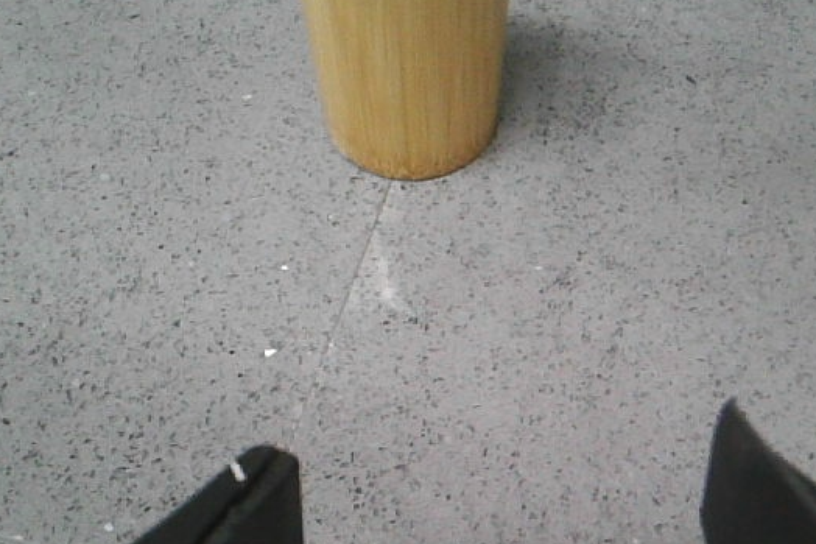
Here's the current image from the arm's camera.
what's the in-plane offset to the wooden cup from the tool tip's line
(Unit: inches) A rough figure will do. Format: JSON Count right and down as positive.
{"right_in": -1, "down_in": -2}

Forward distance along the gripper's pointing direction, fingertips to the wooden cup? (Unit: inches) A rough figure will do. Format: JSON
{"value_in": 7}

